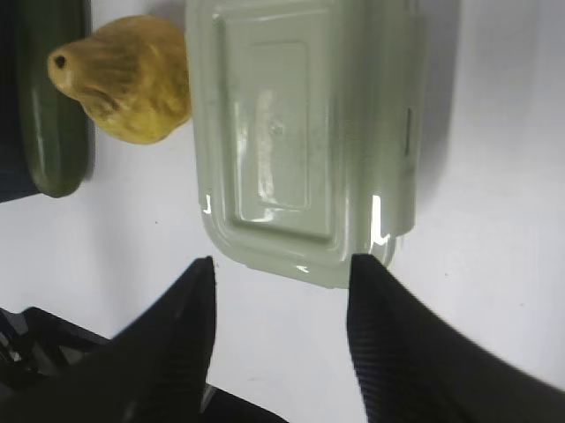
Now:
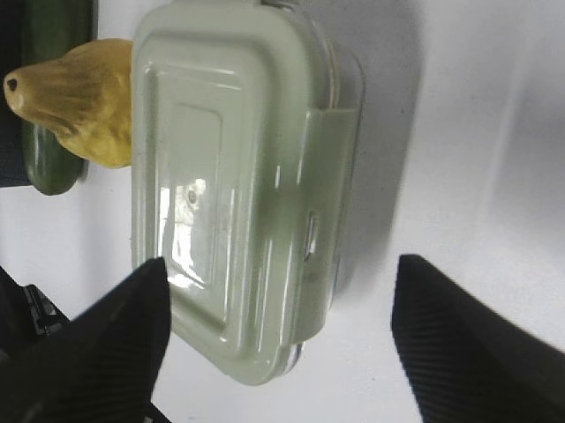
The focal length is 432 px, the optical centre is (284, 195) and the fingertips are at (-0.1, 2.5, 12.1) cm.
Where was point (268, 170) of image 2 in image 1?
[366, 78]
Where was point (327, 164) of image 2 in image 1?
[416, 63]
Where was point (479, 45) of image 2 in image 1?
out of view
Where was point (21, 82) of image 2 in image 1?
[69, 57]
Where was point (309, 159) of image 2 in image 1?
[405, 58]
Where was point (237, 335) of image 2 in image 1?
[343, 242]
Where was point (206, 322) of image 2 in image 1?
[305, 241]
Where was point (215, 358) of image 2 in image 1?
[317, 274]
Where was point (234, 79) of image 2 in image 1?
[319, 3]
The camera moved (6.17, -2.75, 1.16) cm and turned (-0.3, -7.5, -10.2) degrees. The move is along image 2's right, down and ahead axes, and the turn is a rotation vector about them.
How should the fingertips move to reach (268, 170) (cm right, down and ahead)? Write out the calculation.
In image 1: (366, 78)
Lens distortion: small
With the camera's turn undone = (366, 78) rotated by (0.3, 7.5, 10.2) degrees = (447, 93)
Parallax in x = 447 - 268 = 179 px
Pixels from centre = 447 - 284 = 163 px
Depth = (focal length · move right - pixels from centre · move ahead) / parallax = (432 · 6.17 - 163 · 1.16) / 179 = (2665.44 - 189.08) / 179 = 2476.36 / 179 = 13.8 cm
Right of the camera = (x - centre x) · depth / focal length = (268 - 284) · 13.8 / 432 = -0.5 cm
Down from the camera = (y - centre y) · depth / focal length = (170 - 195) · 13.8 / 432 = -0.8 cm
From the fingertips = (right, down, depth) - fingertips = (-0.5, -0.8, 13.8) - (-0.1, 2.5, 12.1) = (-0.4, -3.3, 1.7) cm
If I closed now, would that point be between the fingertips? no
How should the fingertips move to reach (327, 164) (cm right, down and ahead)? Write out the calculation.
In image 1: (416, 63)
Lens distortion: small
With the camera's turn undone = (416, 63) rotated by (0.3, 7.5, 10.2) degrees = (504, 85)
Parallax in x = 504 - 327 = 177 px
Pixels from centre = 504 - 284 = 220 px
Depth = (focal length · move right - pixels from centre · move ahead) / parallax = (432 · 6.17 - 220 · 1.16) / 177 = (2665.44 - 255.2) / 177 = 2410.24 / 177 = 13.6 cm
Right of the camera = (x - centre x) · depth / focal length = (327 - 284) · 13.6 / 432 = 1.4 cm
Down from the camera = (y - centre y) · depth / focal length = (164 - 195) · 13.6 / 432 = -1.0 cm
From the fingertips = (right, down, depth) - fingertips = (1.4, -1.0, 13.6) - (-0.1, 2.5, 12.1) = (1.5, -3.5, 1.5) cm
If I closed now, would that point be between the fingertips? no
